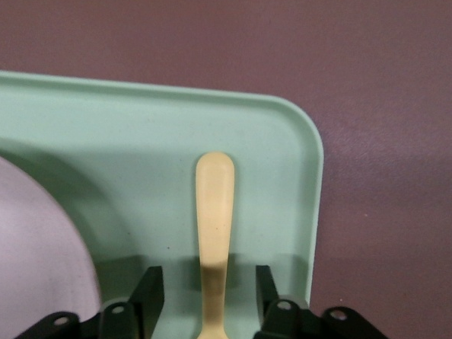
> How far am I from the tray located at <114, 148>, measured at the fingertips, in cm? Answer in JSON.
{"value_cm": 9.3}
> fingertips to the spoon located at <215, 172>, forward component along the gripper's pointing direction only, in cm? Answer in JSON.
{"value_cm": 0.5}
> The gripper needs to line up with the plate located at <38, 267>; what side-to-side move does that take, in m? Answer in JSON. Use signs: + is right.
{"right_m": -0.100}
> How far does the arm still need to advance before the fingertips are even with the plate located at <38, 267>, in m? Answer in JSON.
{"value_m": 0.007}
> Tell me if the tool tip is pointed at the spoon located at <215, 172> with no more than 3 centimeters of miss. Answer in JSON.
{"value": false}
